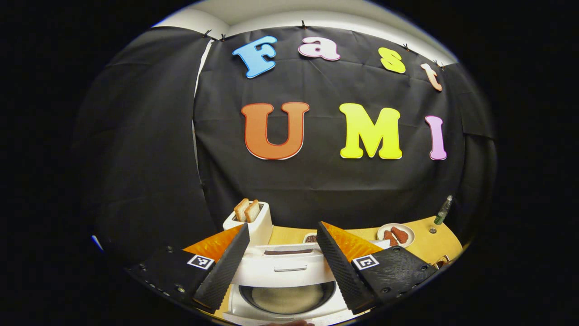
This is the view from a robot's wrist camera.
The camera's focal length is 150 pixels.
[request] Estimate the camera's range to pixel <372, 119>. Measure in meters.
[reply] around 0.599 meters
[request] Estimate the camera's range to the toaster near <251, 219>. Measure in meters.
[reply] around 0.435 meters
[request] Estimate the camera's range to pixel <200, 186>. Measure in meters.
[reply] around 0.660 meters
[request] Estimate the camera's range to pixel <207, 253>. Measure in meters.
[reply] around 0.076 meters
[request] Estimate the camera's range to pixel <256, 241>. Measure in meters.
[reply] around 0.382 meters
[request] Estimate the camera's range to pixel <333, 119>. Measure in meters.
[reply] around 0.628 meters
